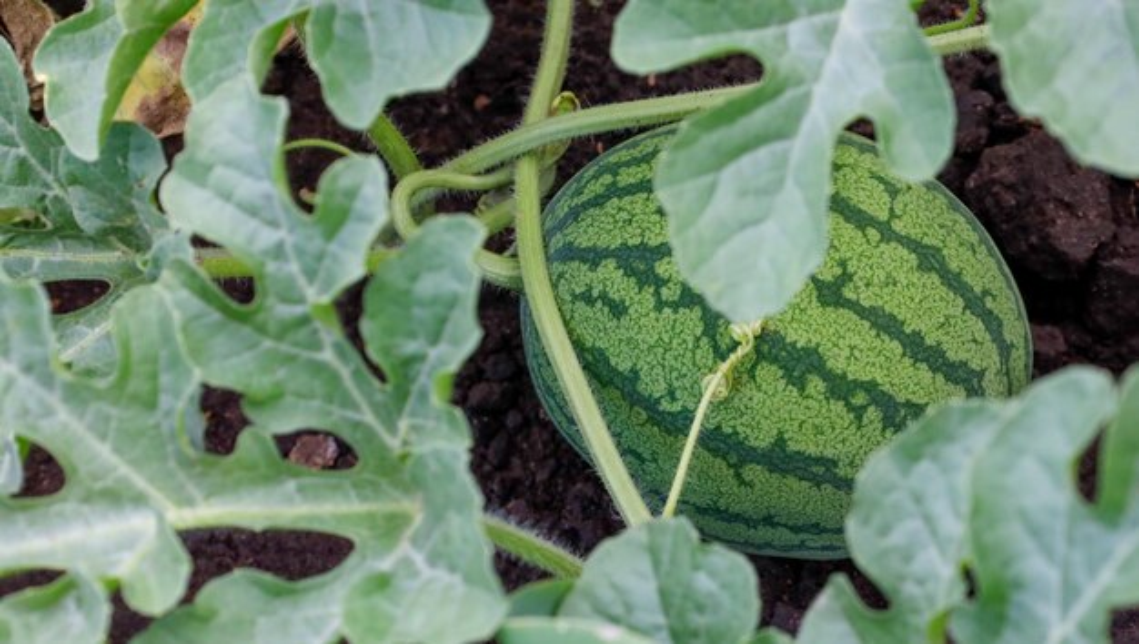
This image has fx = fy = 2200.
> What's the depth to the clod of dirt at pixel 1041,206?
Around 96.0 centimetres.
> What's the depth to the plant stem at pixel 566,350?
Around 82.4 centimetres.
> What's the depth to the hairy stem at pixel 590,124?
Around 85.3 centimetres.
